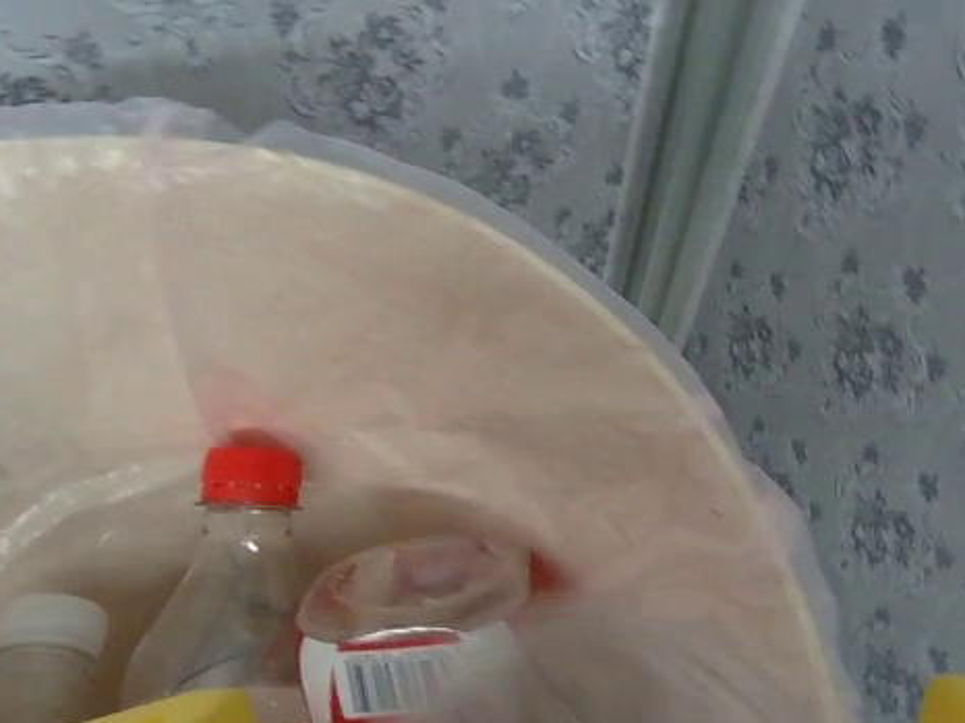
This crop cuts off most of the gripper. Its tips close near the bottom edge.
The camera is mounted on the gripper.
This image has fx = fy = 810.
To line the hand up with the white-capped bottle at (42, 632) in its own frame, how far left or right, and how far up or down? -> left by 17.7 centimetres / down by 10.6 centimetres
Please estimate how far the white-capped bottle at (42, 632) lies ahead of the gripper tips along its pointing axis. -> approximately 14.0 centimetres
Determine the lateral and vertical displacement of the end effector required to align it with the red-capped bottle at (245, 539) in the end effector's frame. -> left by 10.5 centimetres / down by 7.1 centimetres
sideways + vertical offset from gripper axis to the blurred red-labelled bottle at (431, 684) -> left by 3.9 centimetres / down by 8.1 centimetres
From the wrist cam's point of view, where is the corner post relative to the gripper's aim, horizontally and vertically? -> right by 5.8 centimetres / up by 4.5 centimetres
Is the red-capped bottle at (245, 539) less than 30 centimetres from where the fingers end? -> yep
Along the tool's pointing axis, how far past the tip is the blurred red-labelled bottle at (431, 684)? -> approximately 9.1 centimetres
